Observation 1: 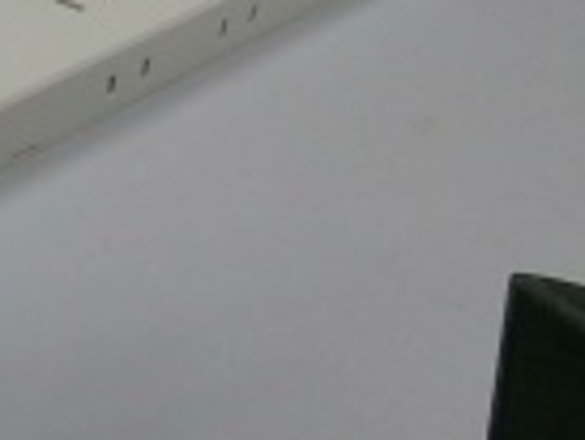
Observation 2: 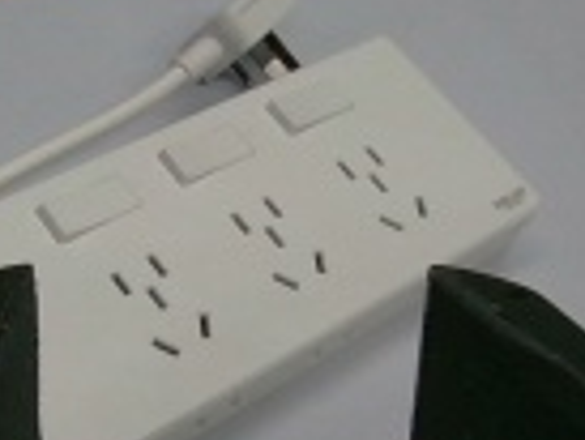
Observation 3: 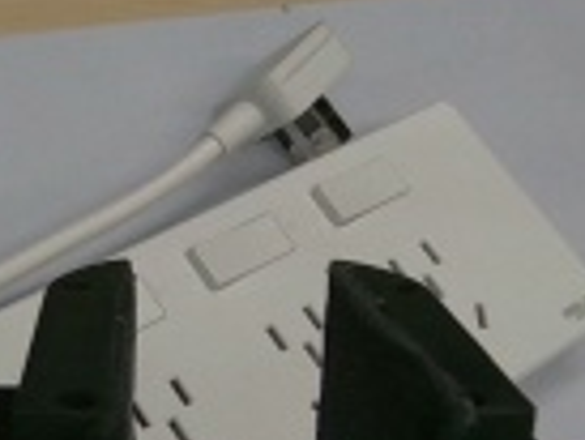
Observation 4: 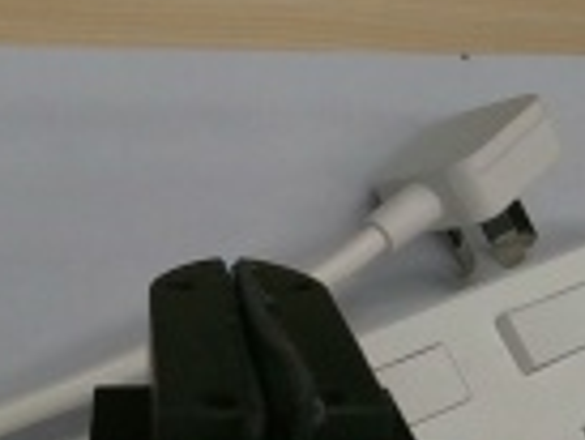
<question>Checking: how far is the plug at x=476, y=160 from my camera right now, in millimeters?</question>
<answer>approximately 220 mm</answer>
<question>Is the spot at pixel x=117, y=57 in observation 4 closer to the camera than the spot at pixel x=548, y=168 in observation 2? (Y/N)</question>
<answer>Y</answer>
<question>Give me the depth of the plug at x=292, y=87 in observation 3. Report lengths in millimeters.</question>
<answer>approximately 283 mm</answer>
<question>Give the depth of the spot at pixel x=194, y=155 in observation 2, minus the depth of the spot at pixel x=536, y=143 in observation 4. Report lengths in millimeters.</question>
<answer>60 mm</answer>
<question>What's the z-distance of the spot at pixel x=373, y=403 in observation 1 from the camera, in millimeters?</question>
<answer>approximately 230 mm</answer>
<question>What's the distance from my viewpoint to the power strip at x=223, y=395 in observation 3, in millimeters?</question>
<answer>approximately 234 mm</answer>
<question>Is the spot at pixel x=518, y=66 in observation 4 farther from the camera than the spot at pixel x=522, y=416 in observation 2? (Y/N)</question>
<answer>Y</answer>
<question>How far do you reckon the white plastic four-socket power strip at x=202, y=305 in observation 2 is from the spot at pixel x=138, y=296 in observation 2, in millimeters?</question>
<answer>approximately 18 mm</answer>
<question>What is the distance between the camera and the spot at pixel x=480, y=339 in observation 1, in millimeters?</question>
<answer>approximately 252 mm</answer>
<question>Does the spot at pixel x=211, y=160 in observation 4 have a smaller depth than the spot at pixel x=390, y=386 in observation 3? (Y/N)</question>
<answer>N</answer>
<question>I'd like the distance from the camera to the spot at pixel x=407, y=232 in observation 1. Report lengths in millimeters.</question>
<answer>approximately 267 mm</answer>
